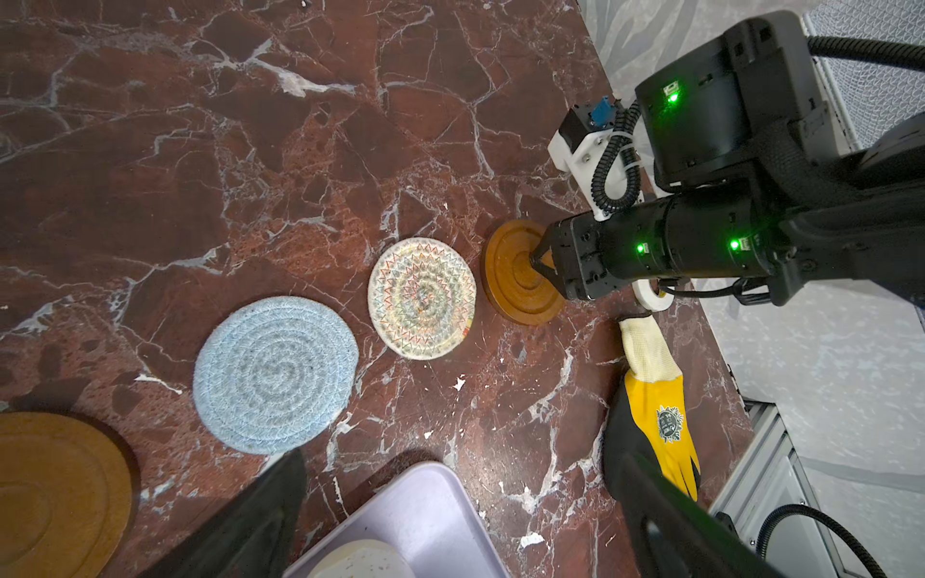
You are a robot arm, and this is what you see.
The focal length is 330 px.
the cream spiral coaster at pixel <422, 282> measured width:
4 inches.
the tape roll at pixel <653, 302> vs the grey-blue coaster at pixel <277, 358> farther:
The tape roll.
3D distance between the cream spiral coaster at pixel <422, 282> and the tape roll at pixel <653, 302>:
12 inches.
